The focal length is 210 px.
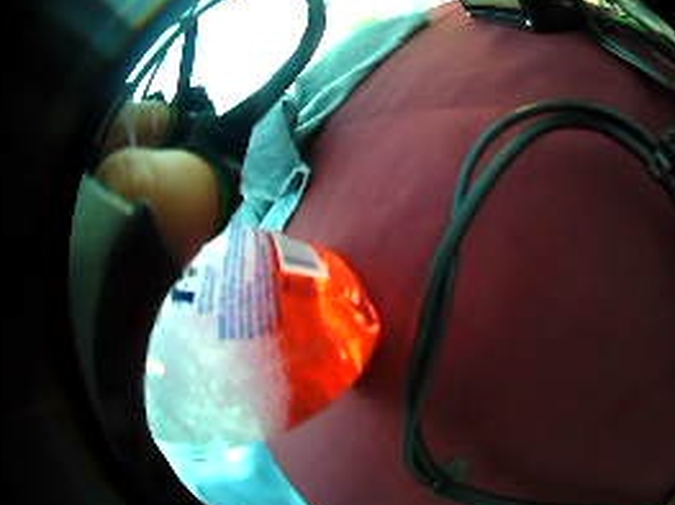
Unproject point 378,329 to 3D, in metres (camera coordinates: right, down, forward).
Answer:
(0.017, 0.035, 0.090)

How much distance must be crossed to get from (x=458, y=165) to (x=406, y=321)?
7.3 cm

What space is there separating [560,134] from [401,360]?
120 millimetres

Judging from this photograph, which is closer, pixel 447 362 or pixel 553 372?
pixel 553 372

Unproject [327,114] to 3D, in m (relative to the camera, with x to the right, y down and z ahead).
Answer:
(-0.024, -0.169, 0.227)

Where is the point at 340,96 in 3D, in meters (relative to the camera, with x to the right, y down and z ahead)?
(-0.012, -0.195, 0.220)

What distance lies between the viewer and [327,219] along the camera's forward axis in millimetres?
151

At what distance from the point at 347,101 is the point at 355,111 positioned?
50mm

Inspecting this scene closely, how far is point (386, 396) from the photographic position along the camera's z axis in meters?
0.08

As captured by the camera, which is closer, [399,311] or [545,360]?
[545,360]

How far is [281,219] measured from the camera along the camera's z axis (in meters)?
0.22

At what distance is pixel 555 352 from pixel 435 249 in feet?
0.20

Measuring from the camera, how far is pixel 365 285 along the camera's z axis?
10.3cm

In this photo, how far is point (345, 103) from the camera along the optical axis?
215 mm

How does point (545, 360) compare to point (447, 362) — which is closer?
point (545, 360)

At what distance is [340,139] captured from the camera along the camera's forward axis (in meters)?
0.18

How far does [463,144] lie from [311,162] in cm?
17.1

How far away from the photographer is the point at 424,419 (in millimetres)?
62

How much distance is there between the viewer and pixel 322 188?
17.4cm

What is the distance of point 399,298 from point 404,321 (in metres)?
0.01

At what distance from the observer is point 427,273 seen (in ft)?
0.26
